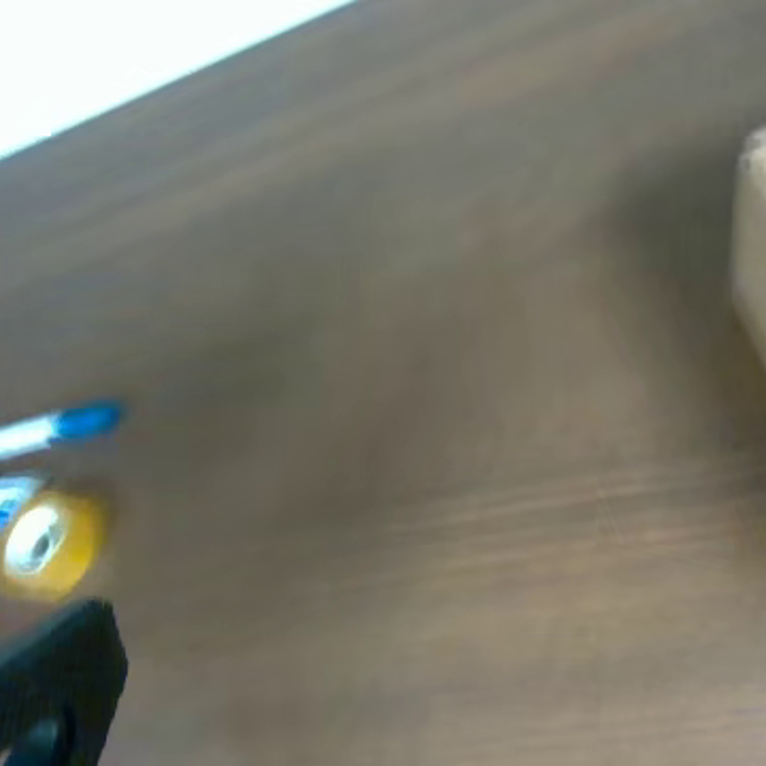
the yellow tape roll_width:
7.0 centimeters
